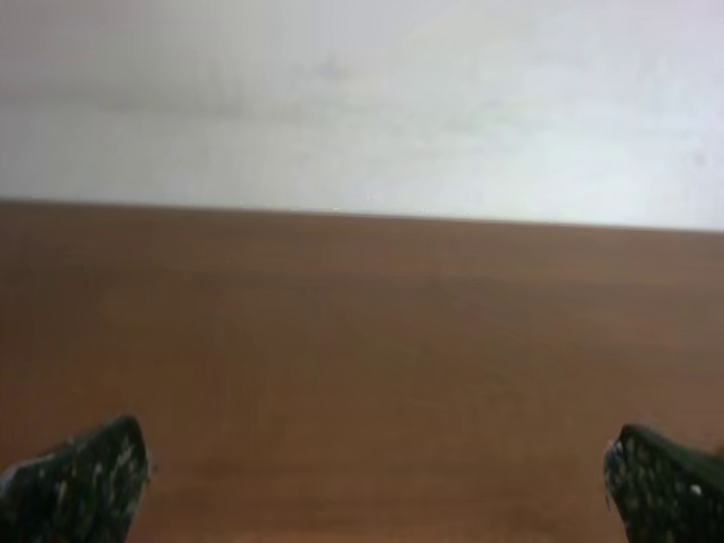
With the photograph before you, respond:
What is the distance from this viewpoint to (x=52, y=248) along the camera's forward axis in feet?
1.731

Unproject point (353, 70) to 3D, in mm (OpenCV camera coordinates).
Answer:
(-8, -226, 551)

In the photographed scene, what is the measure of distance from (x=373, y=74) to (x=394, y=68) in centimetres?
2.5

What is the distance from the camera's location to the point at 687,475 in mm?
72

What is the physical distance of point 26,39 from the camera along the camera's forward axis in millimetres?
549

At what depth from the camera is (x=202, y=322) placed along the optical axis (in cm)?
42.1

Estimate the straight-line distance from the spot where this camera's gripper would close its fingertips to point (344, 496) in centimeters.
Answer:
20.7

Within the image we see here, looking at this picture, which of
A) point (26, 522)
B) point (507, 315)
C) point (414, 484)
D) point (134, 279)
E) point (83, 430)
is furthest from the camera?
point (134, 279)

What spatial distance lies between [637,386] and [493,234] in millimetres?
270

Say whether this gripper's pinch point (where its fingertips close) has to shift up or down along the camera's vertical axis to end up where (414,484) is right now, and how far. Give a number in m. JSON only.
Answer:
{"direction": "down", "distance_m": 0.092}

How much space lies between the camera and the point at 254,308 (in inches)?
17.38

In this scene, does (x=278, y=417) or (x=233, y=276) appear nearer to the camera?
(x=278, y=417)

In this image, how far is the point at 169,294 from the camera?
45.7 centimetres

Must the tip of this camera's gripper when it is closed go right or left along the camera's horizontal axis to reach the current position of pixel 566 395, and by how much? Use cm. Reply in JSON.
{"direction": "right", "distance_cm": 14.7}

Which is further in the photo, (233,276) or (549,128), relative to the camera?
(549,128)

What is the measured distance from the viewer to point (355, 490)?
28.2cm

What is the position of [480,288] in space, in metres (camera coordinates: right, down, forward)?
(0.118, 0.017, 0.481)

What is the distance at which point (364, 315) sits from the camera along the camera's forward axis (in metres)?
0.437

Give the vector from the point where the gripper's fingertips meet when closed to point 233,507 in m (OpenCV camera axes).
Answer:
(-0.075, 0.096, 0.177)

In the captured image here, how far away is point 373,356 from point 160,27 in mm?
428

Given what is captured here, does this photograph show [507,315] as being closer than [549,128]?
Yes

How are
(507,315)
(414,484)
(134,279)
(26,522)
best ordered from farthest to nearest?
(134,279)
(507,315)
(414,484)
(26,522)

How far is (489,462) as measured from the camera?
0.301 metres

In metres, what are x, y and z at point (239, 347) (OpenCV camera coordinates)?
(-0.096, 0.060, 0.392)

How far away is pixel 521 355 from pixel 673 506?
328mm

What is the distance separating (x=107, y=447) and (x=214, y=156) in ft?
1.854

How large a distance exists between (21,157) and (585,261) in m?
0.682
